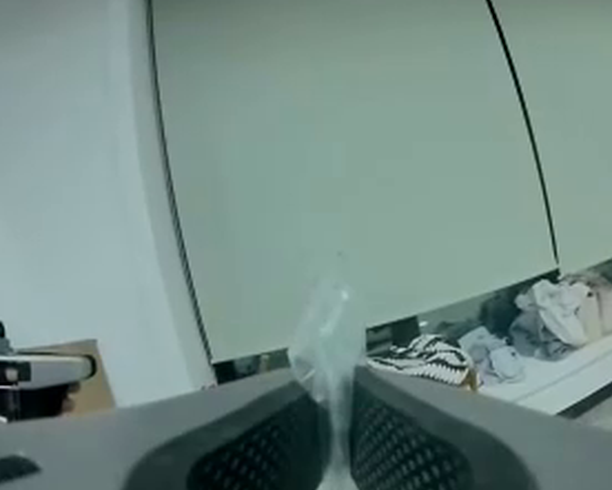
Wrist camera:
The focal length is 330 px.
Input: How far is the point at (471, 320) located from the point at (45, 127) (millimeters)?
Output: 2395 mm
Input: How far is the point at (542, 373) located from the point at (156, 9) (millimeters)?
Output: 2557 mm
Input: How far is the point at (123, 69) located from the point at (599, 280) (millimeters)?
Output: 2395 mm
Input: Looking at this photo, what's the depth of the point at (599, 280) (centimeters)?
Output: 131.3 cm
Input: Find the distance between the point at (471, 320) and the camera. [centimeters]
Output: 185.6 cm
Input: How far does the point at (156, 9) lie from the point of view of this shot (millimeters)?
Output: 1388 mm
